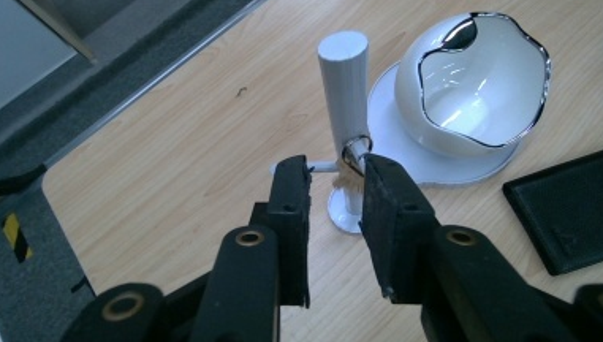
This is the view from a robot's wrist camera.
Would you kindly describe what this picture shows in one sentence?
A dark two-fingered gripper is positioned around a white stand with a metal ring on it, on a wood-patterned table beside a white cup and saucer and a flat dark item.
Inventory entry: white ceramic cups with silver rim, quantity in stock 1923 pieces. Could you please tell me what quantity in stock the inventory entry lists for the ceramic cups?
The entry lists 1923 pieces in stock.
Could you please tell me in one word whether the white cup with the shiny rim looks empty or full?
Empty
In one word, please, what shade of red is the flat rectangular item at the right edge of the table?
Black
Which of the post seen at (344, 86) and pixel (576, 129) is the camera farther from?
Pixel (576, 129).
